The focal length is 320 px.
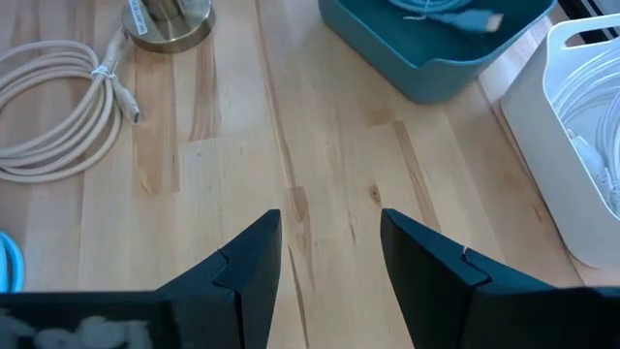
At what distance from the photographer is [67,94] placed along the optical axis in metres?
0.325

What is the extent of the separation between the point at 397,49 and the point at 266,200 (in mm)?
215

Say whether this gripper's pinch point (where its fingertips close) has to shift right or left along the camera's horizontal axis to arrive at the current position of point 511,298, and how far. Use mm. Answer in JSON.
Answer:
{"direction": "right", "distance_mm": 25}

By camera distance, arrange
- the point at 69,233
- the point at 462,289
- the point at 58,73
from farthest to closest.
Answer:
the point at 58,73 > the point at 69,233 > the point at 462,289

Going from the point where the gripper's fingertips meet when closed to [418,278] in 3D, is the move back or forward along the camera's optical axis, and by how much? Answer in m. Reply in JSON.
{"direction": "back", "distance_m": 0.025}

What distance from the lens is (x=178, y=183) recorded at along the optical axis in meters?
0.289

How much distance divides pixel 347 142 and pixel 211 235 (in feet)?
0.491

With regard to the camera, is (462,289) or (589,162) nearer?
(462,289)

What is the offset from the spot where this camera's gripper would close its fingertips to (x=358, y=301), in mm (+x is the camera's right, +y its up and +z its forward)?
(31, -84, 144)

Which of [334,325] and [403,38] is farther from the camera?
[403,38]

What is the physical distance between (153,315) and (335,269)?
0.239 m

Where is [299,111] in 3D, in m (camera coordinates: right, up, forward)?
(-0.008, 0.062, 0.317)

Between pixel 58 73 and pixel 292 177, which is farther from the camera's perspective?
pixel 58 73

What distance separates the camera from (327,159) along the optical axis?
11.74 inches

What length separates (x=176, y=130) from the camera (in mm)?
309

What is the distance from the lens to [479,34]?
33.7 cm

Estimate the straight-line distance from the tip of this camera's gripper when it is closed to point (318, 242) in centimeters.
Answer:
16.6

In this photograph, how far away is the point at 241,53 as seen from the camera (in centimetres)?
34.4

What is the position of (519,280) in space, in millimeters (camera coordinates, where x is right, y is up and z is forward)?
(43, -22, 64)

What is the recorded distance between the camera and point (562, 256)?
266mm

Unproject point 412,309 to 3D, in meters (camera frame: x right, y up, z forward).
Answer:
(0.030, -0.039, 0.091)

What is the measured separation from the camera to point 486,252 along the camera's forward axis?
0.878 feet

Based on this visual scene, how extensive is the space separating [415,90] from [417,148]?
5.4cm

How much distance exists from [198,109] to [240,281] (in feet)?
0.941

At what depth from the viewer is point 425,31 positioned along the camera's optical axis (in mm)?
350

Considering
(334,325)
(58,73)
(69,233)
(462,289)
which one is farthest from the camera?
(58,73)

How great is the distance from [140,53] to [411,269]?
1.205 ft
